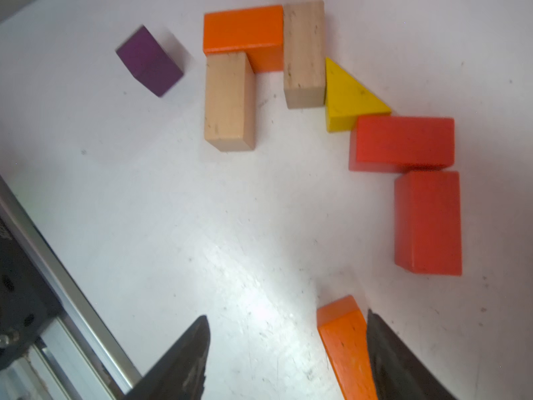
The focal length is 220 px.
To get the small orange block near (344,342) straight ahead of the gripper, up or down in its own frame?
You'd move down.
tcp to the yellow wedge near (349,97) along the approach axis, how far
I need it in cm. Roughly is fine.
Estimated 10 cm.
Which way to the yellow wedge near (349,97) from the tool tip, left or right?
It's right for the yellow wedge near (349,97).
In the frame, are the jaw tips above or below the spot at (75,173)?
In the frame, the jaw tips are below the spot at (75,173).
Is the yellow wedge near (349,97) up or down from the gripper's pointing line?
You'd move up.
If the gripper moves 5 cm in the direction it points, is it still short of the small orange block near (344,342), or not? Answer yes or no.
no
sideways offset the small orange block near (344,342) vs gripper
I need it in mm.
Should be 32 mm right.
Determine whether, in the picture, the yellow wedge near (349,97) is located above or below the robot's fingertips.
In the picture, the yellow wedge near (349,97) is above the robot's fingertips.
